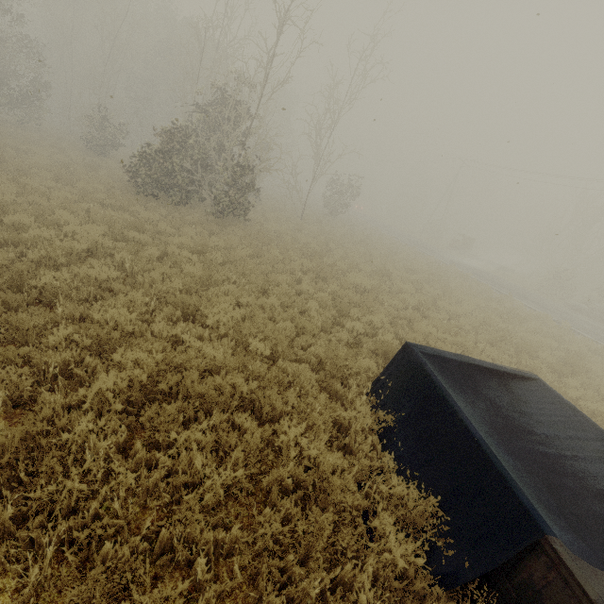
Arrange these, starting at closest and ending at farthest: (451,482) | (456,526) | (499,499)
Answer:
(499,499), (456,526), (451,482)

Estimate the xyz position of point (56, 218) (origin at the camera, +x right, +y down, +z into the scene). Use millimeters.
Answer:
(-7155, -2431, 8789)

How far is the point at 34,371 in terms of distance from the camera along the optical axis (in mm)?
4223

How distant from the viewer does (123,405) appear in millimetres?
4141

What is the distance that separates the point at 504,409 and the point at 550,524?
2.46m

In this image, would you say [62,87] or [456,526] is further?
[62,87]

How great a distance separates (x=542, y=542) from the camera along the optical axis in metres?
2.64

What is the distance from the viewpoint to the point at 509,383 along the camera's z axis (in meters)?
5.61

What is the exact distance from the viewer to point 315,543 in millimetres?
3111

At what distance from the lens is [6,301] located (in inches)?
197

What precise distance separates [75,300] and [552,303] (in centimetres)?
2945

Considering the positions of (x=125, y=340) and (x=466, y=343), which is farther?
(x=466, y=343)

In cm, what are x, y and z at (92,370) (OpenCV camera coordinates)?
(-309, 101, 444)

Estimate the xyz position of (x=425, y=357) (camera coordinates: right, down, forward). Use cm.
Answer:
(212, 95, 521)

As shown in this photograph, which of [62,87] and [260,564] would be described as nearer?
[260,564]

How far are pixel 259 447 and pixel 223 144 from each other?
605 inches

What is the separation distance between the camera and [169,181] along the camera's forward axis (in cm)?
1492

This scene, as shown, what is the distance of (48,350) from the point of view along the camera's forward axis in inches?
178

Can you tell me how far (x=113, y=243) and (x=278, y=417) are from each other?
277 inches

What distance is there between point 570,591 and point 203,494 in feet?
10.7

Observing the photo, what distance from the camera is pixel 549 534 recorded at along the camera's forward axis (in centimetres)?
262

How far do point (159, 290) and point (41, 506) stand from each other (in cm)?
487

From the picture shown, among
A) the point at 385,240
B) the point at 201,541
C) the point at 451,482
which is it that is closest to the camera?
the point at 201,541
